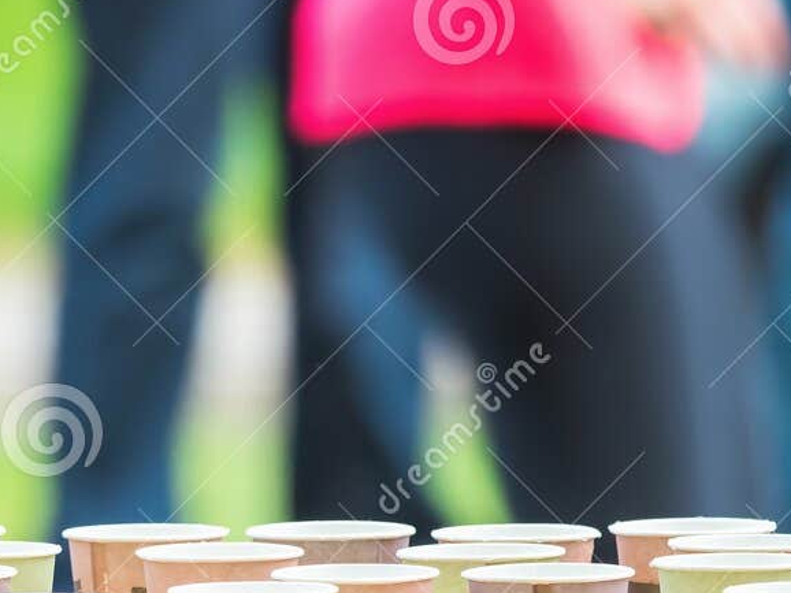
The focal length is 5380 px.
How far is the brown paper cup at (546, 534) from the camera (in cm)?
459.8
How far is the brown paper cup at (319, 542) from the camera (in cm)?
444.5
